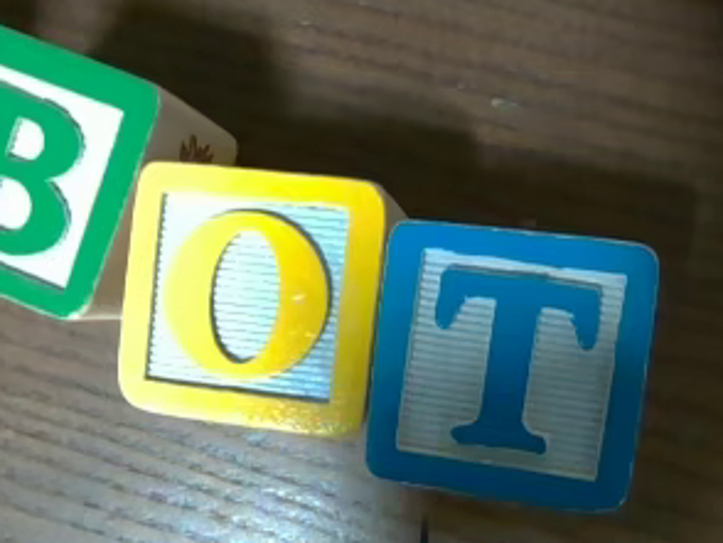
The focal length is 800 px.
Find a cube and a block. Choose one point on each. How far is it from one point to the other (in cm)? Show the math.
Cube: at (254, 276), depth ≈ 9.3 cm
Block: at (515, 328), depth ≈ 8.9 cm
Difference across the image ≈ 3.0 cm
Depth difference = 9.3 − 8.9 = 0.4 cm
Straight-line distance = √(difference across the image² + depth difference²) = √(3.0² + 0.4²) = 3.0 cm
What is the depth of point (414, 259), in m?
0.090
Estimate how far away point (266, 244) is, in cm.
9.2
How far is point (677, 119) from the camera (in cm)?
11.4
